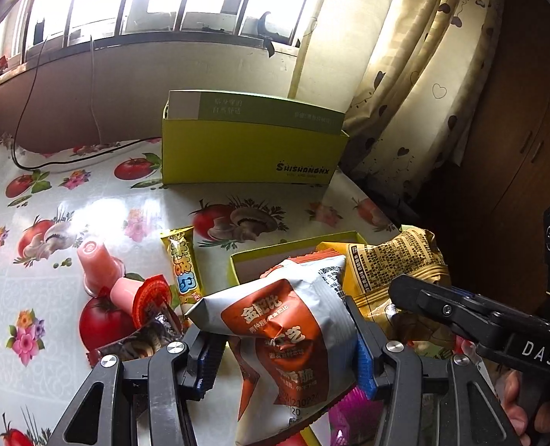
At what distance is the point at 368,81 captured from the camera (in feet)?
1.776

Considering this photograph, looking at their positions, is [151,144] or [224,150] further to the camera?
[151,144]

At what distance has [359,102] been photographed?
0.555 metres

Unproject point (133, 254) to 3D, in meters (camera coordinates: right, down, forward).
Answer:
(-0.144, 0.029, 0.209)

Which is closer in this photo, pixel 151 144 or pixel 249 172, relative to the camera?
pixel 249 172

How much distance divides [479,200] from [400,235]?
833 mm

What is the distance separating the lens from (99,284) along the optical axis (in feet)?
0.533

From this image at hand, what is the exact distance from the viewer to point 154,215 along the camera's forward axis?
257 millimetres

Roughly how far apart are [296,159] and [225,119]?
0.126 m

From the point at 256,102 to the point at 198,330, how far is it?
0.266 metres

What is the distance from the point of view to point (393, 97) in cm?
51.4

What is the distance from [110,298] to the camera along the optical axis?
0.544 ft

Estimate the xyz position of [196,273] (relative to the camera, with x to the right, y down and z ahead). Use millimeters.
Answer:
(-67, 42, 192)

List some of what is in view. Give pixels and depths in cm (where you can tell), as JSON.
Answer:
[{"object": "dark wrapper", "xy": [141, 341], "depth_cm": 13.2}, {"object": "fruit-print table", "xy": [71, 213]}, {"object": "yellow stick snack", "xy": [183, 271], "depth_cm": 18.6}, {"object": "tall yellow-green carton", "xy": [245, 155], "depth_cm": 31.7}]

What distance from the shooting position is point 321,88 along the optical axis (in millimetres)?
436

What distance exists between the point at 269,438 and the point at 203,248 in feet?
0.639

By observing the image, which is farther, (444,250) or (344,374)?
(444,250)

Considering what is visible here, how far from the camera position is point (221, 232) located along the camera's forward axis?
26.1 cm
